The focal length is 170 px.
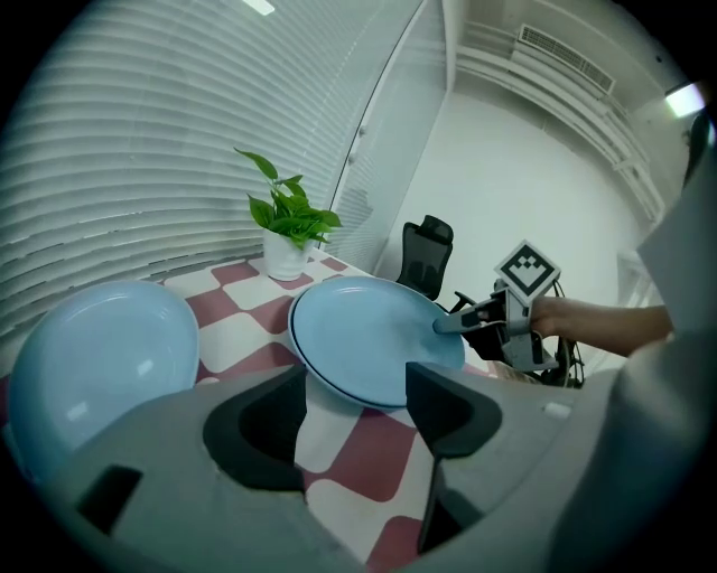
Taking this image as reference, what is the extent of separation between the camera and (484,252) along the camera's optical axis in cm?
143.8

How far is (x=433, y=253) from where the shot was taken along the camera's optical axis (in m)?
1.370

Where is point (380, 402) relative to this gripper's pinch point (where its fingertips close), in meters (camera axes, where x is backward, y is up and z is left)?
(-0.035, -0.064, -0.014)

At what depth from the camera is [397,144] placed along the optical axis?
0.802 metres

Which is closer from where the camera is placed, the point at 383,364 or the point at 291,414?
the point at 291,414

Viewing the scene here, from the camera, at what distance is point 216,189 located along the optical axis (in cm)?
24.3

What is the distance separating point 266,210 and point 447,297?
180.7cm

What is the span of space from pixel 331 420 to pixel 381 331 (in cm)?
15.4

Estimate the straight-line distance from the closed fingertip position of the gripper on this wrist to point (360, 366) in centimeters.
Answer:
11.0

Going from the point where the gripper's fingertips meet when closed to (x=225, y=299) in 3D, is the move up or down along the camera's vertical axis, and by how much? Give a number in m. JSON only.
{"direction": "up", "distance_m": 0.028}

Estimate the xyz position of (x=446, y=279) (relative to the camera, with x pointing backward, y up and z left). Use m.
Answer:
(-1.620, 0.042, -0.908)

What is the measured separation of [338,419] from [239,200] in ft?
1.394

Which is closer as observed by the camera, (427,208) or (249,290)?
(249,290)

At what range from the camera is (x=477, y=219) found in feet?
4.514

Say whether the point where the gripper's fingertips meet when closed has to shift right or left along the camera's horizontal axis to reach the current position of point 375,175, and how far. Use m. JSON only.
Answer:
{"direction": "right", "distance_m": 0.083}

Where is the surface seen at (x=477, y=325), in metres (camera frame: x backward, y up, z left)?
(-0.203, -0.058, -0.166)

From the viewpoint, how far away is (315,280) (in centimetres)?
37.8

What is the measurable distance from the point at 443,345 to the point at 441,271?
133.7cm

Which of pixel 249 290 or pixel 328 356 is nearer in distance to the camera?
pixel 328 356

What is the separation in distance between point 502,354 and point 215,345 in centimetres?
39.7

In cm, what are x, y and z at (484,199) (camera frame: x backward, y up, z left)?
(-130.2, 80.4, -121.3)

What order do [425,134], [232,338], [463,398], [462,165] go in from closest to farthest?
[463,398], [232,338], [425,134], [462,165]

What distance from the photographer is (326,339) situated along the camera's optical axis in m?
0.222

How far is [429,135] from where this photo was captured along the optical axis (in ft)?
4.132

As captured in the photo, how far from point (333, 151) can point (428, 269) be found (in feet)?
3.881

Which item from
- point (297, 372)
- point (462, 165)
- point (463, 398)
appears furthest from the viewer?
point (462, 165)

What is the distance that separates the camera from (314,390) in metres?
0.165
